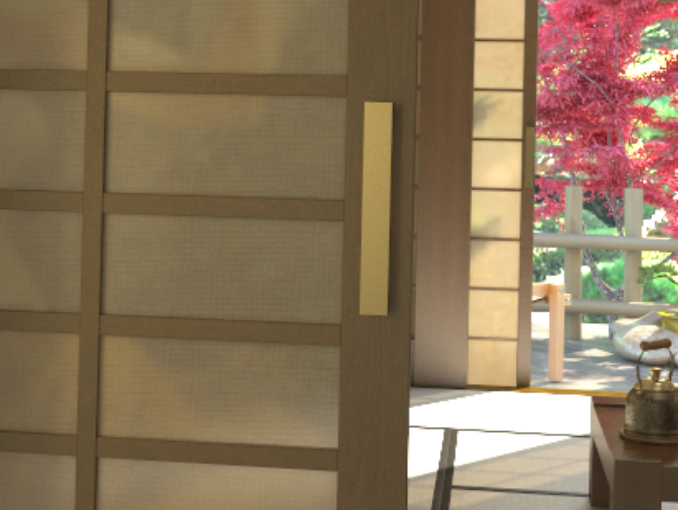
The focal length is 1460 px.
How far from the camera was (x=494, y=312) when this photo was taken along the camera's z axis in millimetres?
7454

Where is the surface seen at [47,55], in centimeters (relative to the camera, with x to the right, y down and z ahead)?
(-44, -30, 216)

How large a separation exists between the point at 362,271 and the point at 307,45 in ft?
1.11

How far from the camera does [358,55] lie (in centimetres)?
210

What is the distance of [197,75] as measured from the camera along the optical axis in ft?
6.98

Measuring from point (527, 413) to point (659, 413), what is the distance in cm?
226

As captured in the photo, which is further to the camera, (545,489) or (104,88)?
(545,489)

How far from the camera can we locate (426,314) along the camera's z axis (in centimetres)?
729

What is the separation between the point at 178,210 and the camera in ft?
7.05

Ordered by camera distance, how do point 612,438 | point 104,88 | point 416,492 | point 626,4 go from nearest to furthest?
1. point 104,88
2. point 612,438
3. point 416,492
4. point 626,4

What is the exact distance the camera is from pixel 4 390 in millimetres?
2203

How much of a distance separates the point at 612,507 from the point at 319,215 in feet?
7.74

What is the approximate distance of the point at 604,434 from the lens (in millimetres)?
4566

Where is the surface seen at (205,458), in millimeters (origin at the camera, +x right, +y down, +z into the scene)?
(-196, 294, 2172)

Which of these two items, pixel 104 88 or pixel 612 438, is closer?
pixel 104 88

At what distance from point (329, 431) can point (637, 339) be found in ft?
23.5

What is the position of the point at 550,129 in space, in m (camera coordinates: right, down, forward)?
(1.50, -0.89, 10.42)

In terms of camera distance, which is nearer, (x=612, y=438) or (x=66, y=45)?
(x=66, y=45)

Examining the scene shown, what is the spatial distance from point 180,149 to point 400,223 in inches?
13.4

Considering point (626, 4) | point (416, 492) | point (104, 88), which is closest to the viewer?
point (104, 88)

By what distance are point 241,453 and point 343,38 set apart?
0.62 metres

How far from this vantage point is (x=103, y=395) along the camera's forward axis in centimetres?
219

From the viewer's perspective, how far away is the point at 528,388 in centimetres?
741
